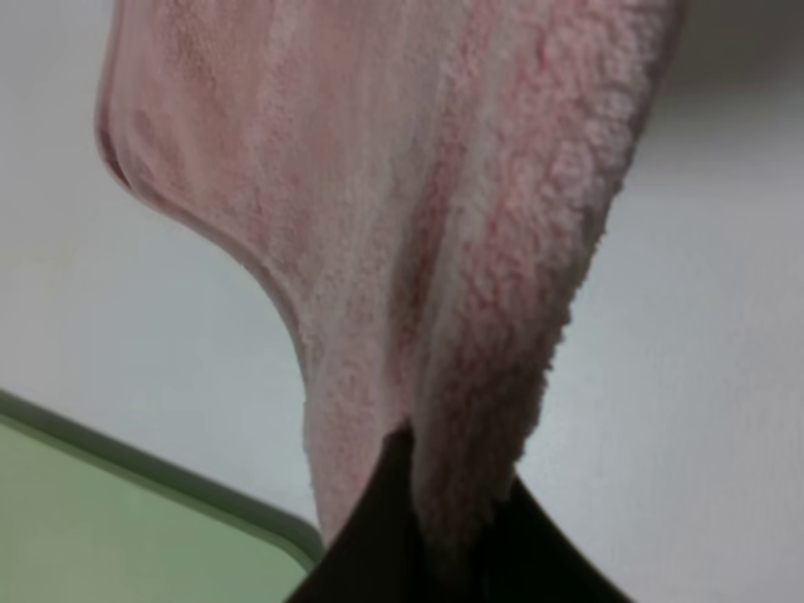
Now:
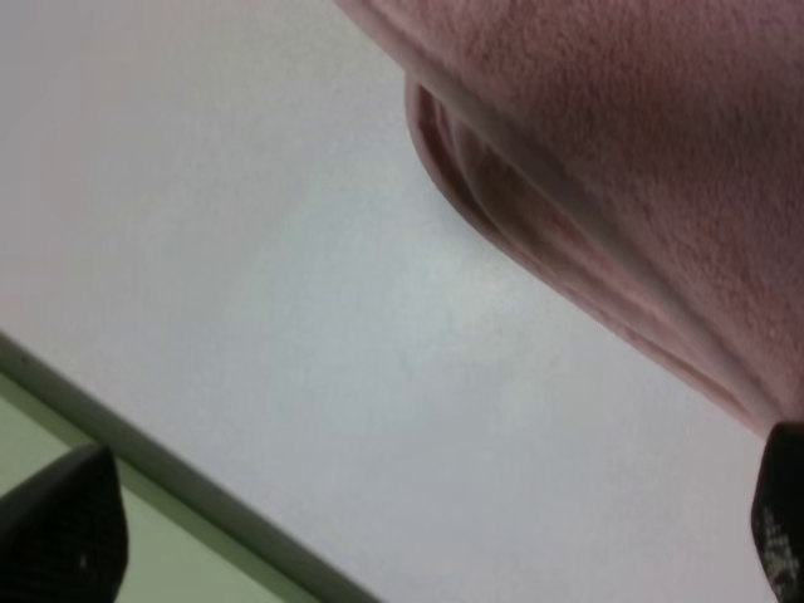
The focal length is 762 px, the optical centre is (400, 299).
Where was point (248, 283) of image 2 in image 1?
[62, 244]
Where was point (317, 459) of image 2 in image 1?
[127, 349]
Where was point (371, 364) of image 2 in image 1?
[137, 274]
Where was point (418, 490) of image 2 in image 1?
[185, 349]
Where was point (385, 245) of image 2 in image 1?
[123, 196]
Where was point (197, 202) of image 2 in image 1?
[26, 203]
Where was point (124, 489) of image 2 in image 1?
[27, 411]
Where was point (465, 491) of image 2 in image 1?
[207, 340]
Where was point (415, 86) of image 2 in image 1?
[109, 100]
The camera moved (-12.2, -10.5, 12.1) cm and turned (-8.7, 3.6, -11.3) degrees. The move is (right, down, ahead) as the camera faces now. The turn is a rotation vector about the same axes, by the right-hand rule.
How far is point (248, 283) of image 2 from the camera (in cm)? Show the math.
Same point in image 1: (62, 244)
Lens distortion: small
With the camera's turn undone = (62, 244) rotated by (8.7, -3.6, 11.3) degrees = (22, 48)
Shift in y = 48 - 283 = -235 px
Pixels from centre = 48 - 299 = -251 px
Depth = (focal length * move down - pixels from centre * move ahead) / shift = (762 * (-10.5) - (-251) * 12.1) / (-235) = (-8001 - (-3037.1)) / (-235) = -4963.9 / (-235) = 21.1 cm
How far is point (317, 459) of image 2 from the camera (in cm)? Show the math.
Same point in image 1: (127, 349)
Lens distortion: small
With the camera's turn undone = (127, 349) rotated by (8.7, -3.6, 11.3) degrees = (77, 172)
Shift in y = 172 - 459 = -287 px
Pixels from centre = 172 - 299 = -127 px
Depth = (focal length * move down - pixels from centre * move ahead) / shift = (762 * (-10.5) - (-127) * 12.1) / (-287) = (-8001 - (-1536.7)) / (-287) = -6464.3 / (-287) = 22.5 cm
